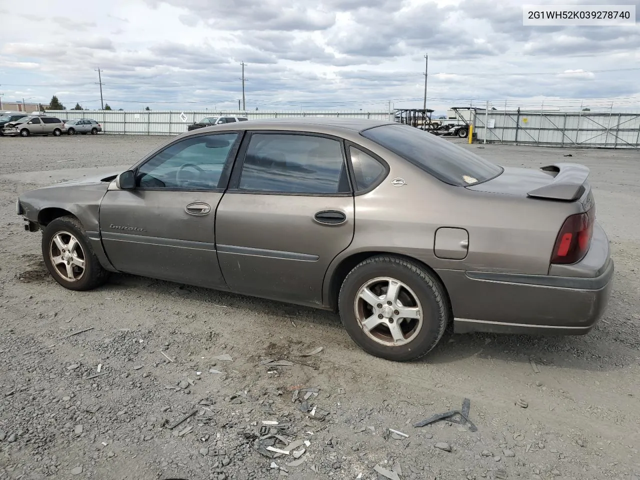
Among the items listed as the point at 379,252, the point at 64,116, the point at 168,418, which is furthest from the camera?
the point at 64,116

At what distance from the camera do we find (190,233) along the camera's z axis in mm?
3959

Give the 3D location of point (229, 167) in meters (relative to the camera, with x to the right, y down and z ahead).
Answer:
(-0.70, -0.56, 3.92)

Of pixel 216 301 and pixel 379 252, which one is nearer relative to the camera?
pixel 379 252

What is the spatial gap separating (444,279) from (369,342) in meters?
0.70

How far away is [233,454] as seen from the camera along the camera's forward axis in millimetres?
2531

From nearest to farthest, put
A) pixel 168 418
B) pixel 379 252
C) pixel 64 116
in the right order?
pixel 168 418 → pixel 379 252 → pixel 64 116

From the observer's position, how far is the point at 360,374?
3289 millimetres

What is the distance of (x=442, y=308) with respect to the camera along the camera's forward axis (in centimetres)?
320

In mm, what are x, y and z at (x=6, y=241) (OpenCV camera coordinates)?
(-4050, 16, 6516)

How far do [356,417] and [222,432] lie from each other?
737mm

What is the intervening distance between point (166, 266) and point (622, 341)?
140 inches

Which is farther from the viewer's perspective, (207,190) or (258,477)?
(207,190)

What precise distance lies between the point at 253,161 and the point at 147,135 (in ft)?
147

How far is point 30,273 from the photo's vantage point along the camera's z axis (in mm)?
5246

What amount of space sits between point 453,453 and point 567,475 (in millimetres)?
521

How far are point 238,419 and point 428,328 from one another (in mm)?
1299

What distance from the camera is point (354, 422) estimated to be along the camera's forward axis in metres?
2.79

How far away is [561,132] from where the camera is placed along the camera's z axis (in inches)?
1286

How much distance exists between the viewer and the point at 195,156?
4.13 m

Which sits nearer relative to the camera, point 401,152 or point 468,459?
point 468,459

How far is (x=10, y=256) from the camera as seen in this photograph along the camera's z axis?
5.85m

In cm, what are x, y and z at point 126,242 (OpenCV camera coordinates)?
(-165, 2, 432)
